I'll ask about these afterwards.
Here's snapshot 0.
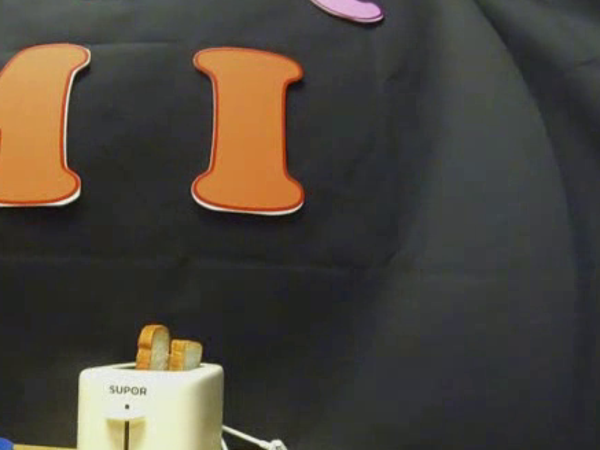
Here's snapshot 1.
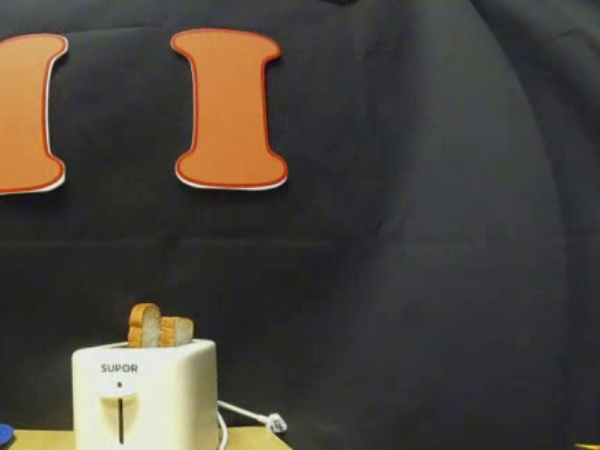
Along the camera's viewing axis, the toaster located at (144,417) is 355 millimeters out.
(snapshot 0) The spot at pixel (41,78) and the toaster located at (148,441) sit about 625 millimeters from each other.
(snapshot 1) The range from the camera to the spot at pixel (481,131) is 598 millimeters.
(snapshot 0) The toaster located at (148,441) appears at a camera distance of 342 millimeters.
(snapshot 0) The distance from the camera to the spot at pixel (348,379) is 650 millimeters.
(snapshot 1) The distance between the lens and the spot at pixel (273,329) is 645 millimeters.
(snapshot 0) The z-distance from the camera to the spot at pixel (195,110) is 650 millimeters.
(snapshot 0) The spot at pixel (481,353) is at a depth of 546 millimeters.
